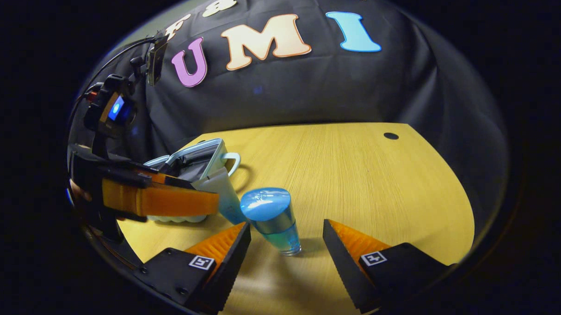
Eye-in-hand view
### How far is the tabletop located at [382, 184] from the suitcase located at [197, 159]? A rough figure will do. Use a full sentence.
The real-world distance between the tabletop located at [382, 184] and the suitcase located at [197, 159] is approximately 562 mm.

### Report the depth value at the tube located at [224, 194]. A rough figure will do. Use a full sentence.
The depth of the tube located at [224, 194] is 199 mm.

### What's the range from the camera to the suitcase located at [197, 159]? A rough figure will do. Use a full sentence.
The distance between the lens and the suitcase located at [197, 159] is 469 mm.

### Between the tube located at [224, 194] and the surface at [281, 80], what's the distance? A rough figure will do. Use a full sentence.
As the crow flies, the tube located at [224, 194] to the surface at [281, 80] is 528 mm.

